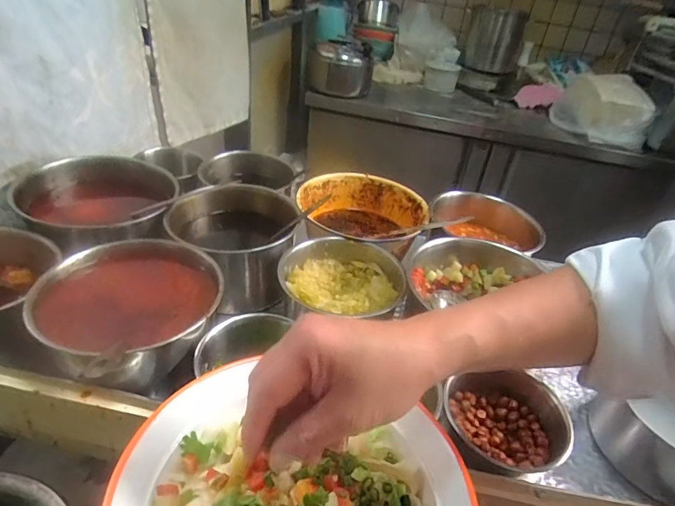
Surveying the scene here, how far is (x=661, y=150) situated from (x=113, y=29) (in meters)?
1.587

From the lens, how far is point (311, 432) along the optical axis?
230mm

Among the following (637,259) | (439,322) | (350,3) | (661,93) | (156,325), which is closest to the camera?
(439,322)

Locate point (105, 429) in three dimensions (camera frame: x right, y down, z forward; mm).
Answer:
(-211, 161, 405)

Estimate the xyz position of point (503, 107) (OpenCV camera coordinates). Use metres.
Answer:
(0.672, -0.590, 1.741)

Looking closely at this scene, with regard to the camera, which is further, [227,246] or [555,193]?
[555,193]

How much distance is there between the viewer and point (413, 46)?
6.179 ft

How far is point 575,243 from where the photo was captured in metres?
1.509

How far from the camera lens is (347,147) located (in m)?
1.746

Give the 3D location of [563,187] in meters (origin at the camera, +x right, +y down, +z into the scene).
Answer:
(0.799, -0.233, 1.515)

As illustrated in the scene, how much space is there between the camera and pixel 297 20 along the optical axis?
141.8 cm

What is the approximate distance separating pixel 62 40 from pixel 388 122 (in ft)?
3.680

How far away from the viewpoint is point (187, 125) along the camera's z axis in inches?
37.60

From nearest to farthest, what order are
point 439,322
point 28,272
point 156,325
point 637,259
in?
point 439,322 < point 637,259 < point 156,325 < point 28,272

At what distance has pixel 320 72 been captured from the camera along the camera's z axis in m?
1.501

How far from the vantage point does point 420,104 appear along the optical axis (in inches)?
61.97

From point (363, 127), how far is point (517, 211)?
1.019 m

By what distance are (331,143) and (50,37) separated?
1227 mm

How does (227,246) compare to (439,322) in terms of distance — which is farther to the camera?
(227,246)

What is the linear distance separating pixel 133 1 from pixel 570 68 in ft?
6.014

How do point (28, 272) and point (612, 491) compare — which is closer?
point (612, 491)

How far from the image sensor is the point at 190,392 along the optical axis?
0.327 meters

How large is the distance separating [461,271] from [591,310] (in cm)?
30.2
